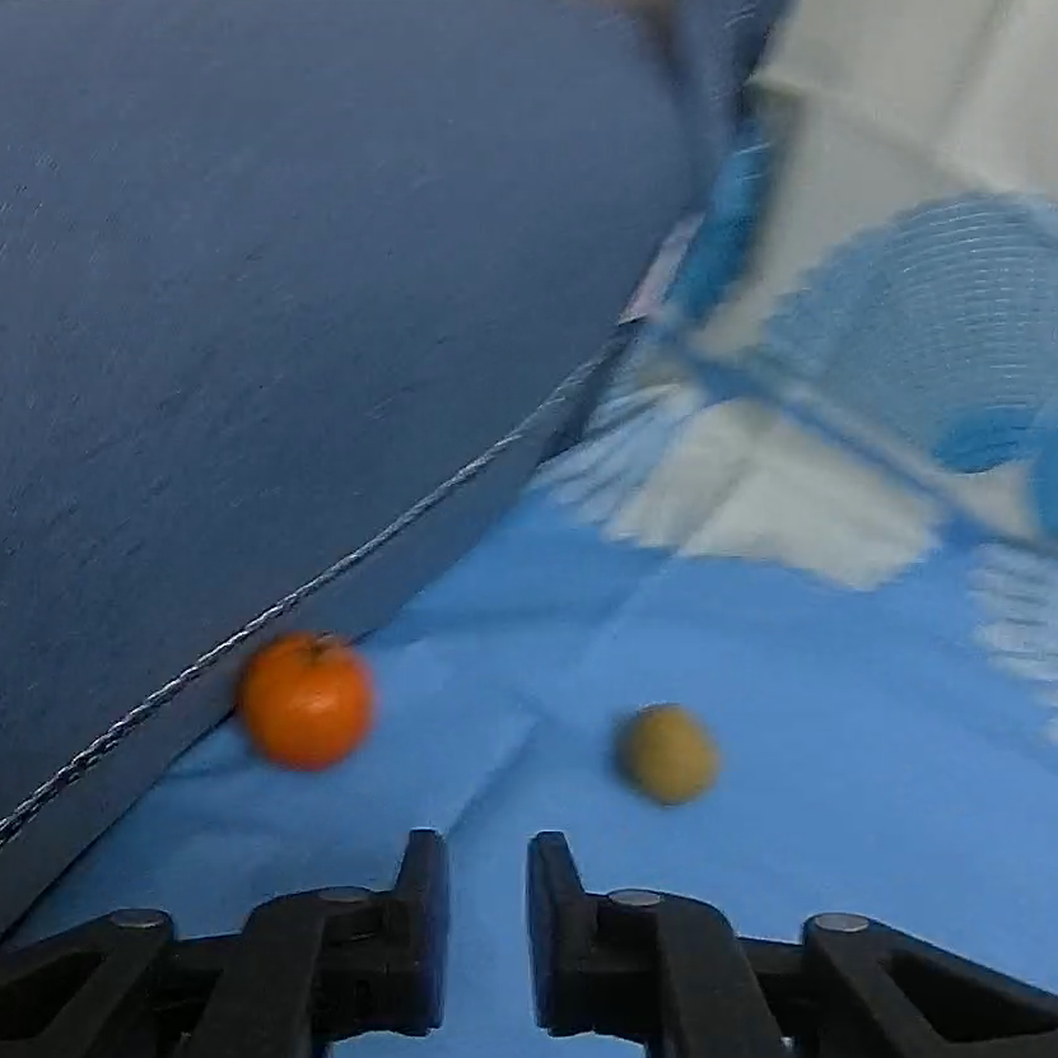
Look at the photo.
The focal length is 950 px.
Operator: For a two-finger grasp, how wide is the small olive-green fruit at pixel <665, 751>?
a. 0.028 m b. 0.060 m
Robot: a. 0.028 m
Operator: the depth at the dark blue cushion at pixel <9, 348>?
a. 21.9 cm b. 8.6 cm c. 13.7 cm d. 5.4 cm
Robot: c. 13.7 cm
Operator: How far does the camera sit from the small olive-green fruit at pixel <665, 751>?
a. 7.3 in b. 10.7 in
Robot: b. 10.7 in
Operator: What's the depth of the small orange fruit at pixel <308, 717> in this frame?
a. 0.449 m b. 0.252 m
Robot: b. 0.252 m
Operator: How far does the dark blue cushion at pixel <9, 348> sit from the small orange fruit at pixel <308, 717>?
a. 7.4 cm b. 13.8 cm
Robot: b. 13.8 cm
